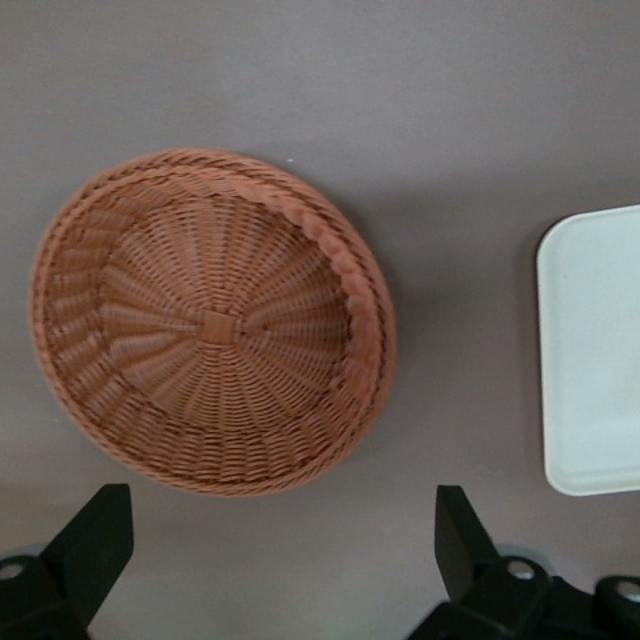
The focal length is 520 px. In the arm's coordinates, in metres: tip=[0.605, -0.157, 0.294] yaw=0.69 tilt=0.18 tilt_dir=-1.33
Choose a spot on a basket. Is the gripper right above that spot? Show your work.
Basket: at (212, 320)
Spot straight below the gripper: (335, 282)
Offset right in the image ≈ -0.104 m
Offset up in the image ≈ -0.033 m
Image right, in the arm's axes = (cos(yaw), sin(yaw)) = (cos(0.69), sin(0.69)) = (0.771, 0.637)
Image up, in the arm's axes = (-sin(yaw), cos(yaw)) = (-0.637, 0.771)
Move = offset right * image right + offset up * image up = -0.104 * (0.771, 0.637) + (-0.033) * (-0.637, 0.771) = (-0.059, -0.092) m
Goal = tip + move = (0.605, -0.157) + (-0.059, -0.092) = (0.546, -0.249) m
Distance to move = sqrt((-0.059)^2 + (-0.092)^2) = 0.109 m
Lined up (within 0.02 m)? 0.109 >= 0.02, so no
